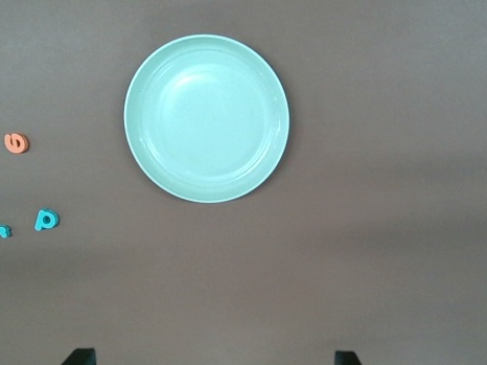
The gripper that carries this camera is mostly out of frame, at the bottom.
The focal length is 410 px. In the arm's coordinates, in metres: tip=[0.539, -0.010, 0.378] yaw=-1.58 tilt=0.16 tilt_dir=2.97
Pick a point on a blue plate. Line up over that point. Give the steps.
Blue plate: at (207, 116)
Spot straight below the gripper: (241, 180)
Gap right in the picture ≈ -0.042 m
Gap up in the picture ≈ 0.080 m
Picture right, in the arm's axes = (cos(yaw), sin(yaw)) = (cos(-1.58), sin(-1.58)) = (-0.009, -1.000)
Picture up, in the arm's axes = (-sin(yaw), cos(yaw)) = (1.000, -0.009)
Move = gap right × picture right + gap up × picture up = -0.042 × (-0.009, -1.000) + 0.080 × (1.000, -0.009) = (0.080, 0.041) m
Goal = tip + move = (0.539, -0.010) + (0.080, 0.041) = (0.619, 0.031) m
Length of the move = √(0.080² + 0.041²) = 0.090 m
Lined up to begin with (within 0.02 m)? 0.090 ≥ 0.02, so no
